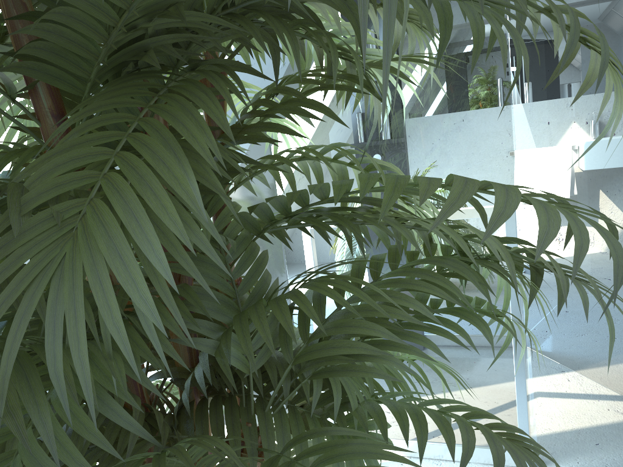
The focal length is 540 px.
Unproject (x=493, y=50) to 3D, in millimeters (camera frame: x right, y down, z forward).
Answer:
(514, -518, 1522)

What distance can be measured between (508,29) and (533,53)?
2027 mm

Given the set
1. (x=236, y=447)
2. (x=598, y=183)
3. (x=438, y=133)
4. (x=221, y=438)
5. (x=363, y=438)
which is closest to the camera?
(x=236, y=447)

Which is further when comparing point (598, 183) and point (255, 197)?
point (598, 183)

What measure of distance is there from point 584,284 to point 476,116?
1.05 m

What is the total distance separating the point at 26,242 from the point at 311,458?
0.53 m

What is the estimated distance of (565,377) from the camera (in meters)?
2.28

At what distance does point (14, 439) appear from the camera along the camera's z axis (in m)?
0.50

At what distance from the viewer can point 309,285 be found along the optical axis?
1.53 ft

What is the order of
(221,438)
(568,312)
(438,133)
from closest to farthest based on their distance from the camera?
(221,438) < (438,133) < (568,312)

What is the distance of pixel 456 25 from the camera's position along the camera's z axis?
5.06ft

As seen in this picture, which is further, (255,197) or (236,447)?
(255,197)

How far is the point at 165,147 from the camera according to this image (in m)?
0.38

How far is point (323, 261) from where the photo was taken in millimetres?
1825

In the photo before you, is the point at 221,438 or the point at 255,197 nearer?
the point at 221,438

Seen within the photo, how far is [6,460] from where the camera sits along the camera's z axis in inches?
15.5

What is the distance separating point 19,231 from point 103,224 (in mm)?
48

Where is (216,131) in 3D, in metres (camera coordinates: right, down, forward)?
(-0.11, -0.12, 0.62)

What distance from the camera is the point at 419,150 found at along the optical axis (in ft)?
5.40

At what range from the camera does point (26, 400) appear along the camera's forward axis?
12.9 inches

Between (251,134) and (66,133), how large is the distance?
188 millimetres

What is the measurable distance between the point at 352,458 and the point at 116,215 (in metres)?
0.27

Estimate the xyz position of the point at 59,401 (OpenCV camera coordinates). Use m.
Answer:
(-0.19, 0.12, 0.40)
